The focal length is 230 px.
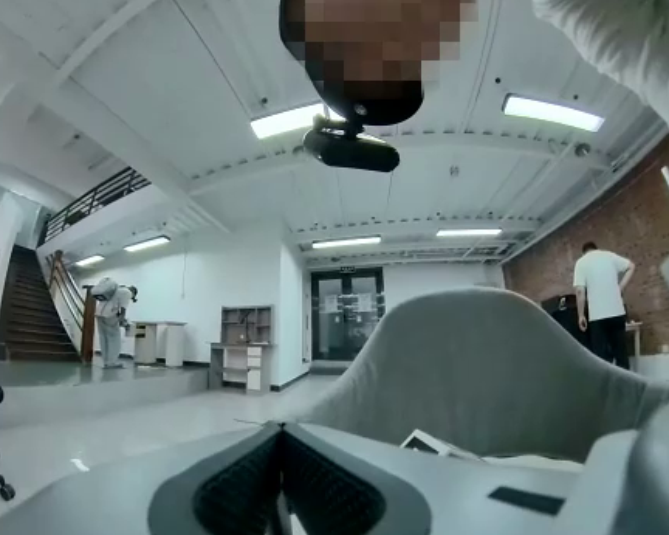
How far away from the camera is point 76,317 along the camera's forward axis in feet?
8.138

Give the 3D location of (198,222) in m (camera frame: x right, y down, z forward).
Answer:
(-2.397, -0.899, 3.789)

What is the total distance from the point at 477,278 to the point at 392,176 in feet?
11.638

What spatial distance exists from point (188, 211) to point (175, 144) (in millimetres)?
1473

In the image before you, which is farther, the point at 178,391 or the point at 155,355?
the point at 155,355

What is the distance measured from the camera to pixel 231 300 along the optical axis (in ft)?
11.471

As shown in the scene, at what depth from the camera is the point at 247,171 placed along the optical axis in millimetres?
2630

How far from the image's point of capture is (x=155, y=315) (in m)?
3.520

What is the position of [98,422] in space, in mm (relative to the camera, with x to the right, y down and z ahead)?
(-1819, 1184, 975)

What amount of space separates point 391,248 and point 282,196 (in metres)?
2.585

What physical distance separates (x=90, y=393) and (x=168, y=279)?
2.952m

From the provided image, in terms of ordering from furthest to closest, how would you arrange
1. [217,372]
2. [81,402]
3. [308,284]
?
[308,284] → [217,372] → [81,402]

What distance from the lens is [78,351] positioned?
2.132 metres

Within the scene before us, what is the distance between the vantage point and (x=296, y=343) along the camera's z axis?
413.0cm

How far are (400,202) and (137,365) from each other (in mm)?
5006

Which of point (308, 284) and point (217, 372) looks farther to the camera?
point (308, 284)

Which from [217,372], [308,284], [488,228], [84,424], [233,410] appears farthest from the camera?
[308,284]

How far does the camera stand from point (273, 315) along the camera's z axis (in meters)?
3.313

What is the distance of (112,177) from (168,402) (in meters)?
4.603

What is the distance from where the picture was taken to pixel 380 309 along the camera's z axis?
5.191 m

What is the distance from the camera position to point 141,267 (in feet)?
12.764

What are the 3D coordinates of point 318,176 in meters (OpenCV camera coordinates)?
(-0.188, -1.238, 3.148)

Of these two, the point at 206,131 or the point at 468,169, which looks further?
the point at 468,169
